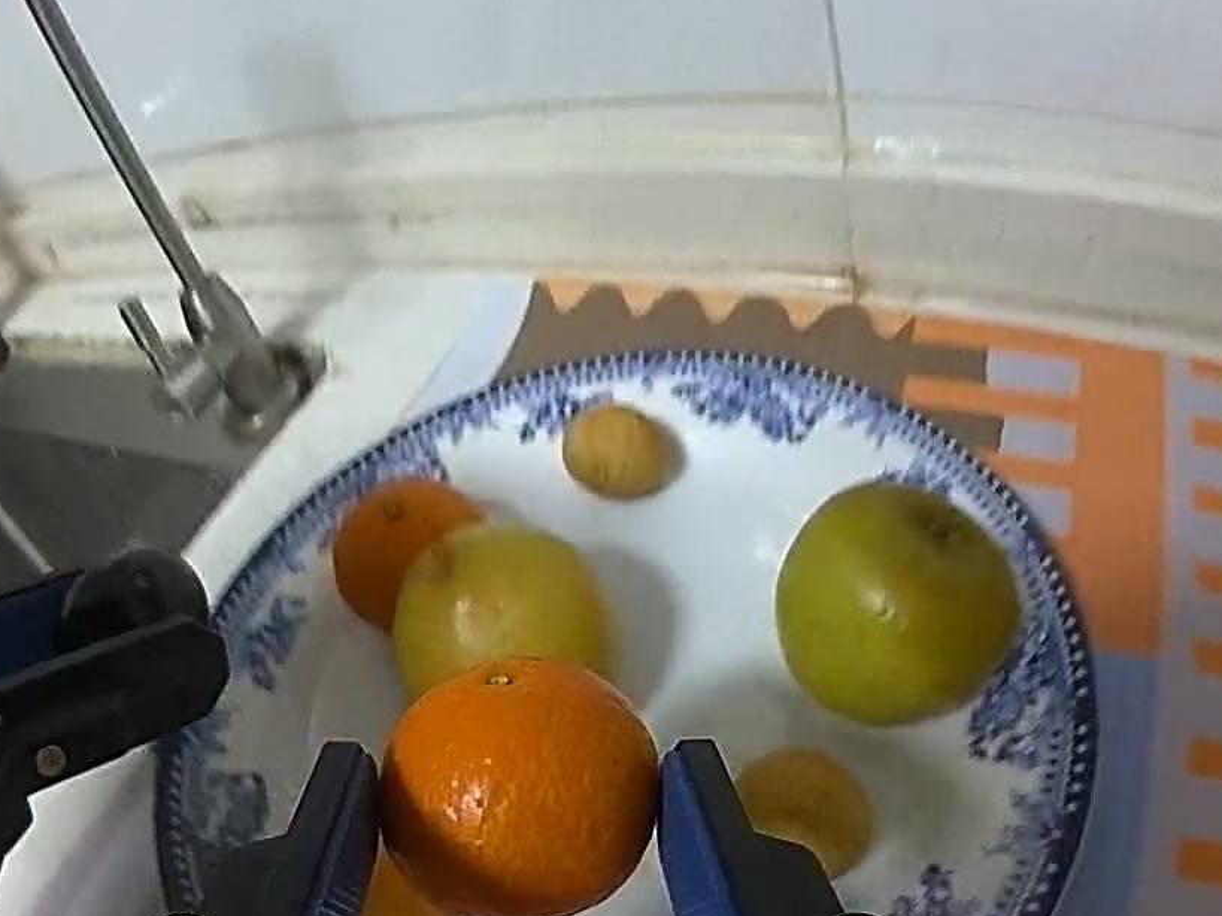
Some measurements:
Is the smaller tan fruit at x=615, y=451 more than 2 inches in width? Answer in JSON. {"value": false}
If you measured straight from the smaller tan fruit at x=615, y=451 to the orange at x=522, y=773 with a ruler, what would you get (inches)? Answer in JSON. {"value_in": 5.4}
